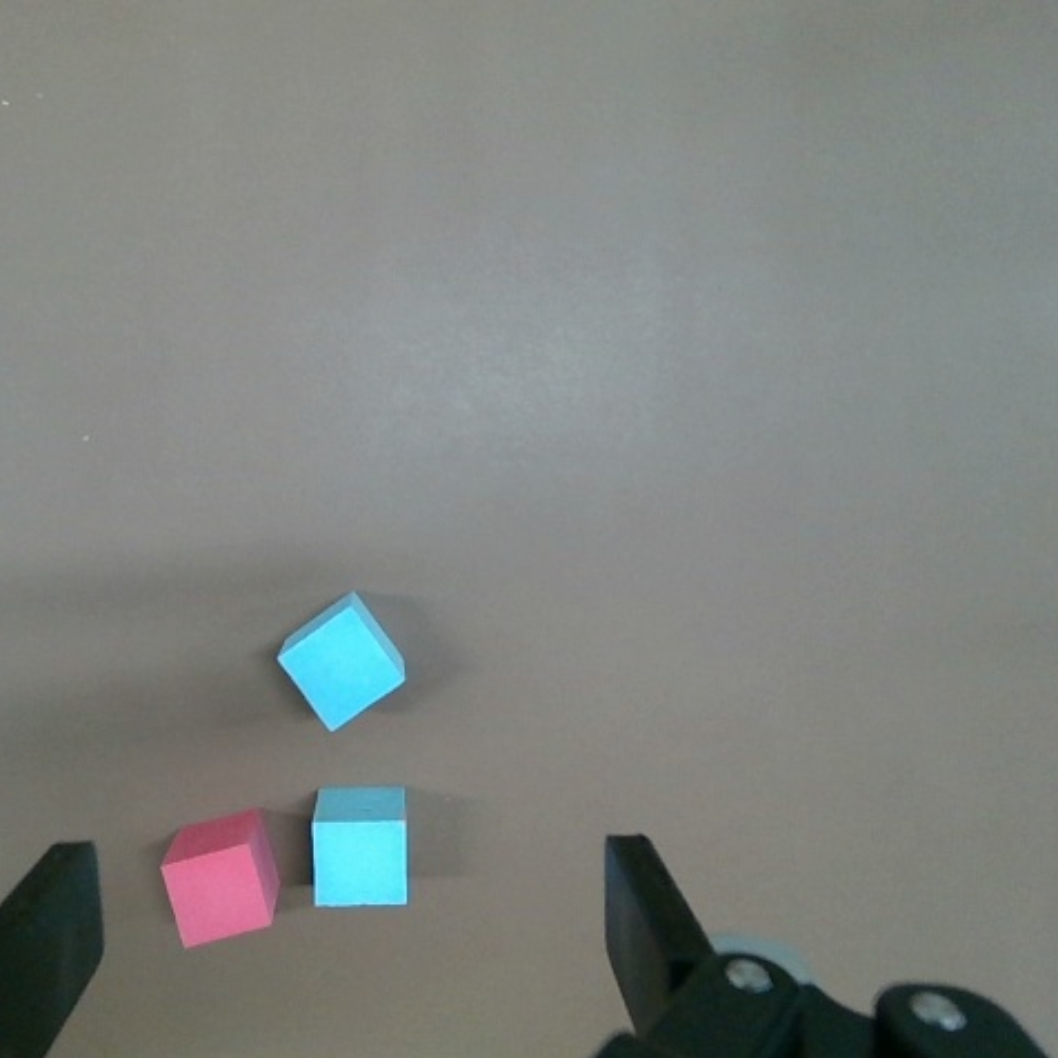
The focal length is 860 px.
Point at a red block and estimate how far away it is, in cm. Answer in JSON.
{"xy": [221, 876], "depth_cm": 56.1}
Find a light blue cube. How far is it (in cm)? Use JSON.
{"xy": [345, 665], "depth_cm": 54.9}
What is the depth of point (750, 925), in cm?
64.0
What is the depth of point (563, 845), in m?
0.627
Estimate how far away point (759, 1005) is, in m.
0.098
